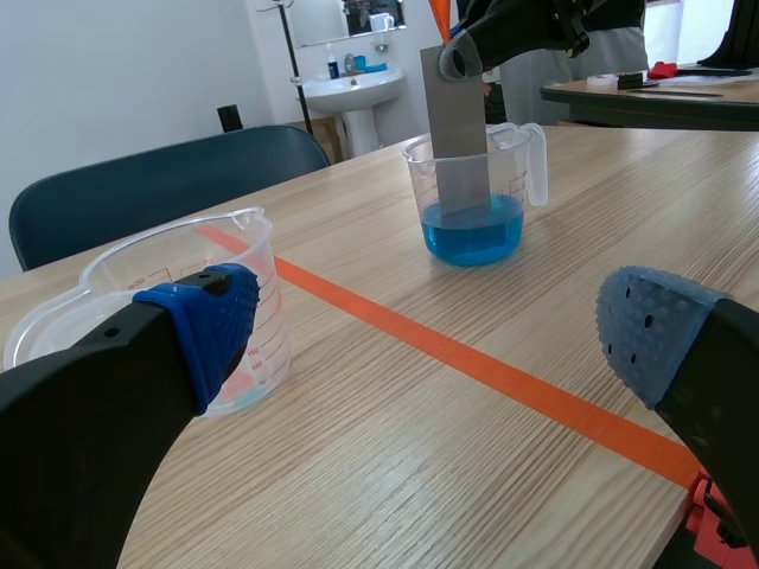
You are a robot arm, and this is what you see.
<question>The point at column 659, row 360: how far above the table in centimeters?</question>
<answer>9.9</answer>
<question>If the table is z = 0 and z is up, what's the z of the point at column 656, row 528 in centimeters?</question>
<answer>0.0</answer>
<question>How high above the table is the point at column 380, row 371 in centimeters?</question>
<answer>0.0</answer>
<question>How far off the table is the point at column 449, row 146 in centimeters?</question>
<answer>8.5</answer>
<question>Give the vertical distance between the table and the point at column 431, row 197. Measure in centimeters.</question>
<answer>5.9</answer>
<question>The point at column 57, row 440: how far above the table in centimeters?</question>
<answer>12.2</answer>
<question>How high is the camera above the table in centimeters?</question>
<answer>16.1</answer>
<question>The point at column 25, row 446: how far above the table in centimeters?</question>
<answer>12.5</answer>
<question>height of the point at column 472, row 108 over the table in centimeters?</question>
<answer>10.9</answer>
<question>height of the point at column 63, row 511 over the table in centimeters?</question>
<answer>11.3</answer>
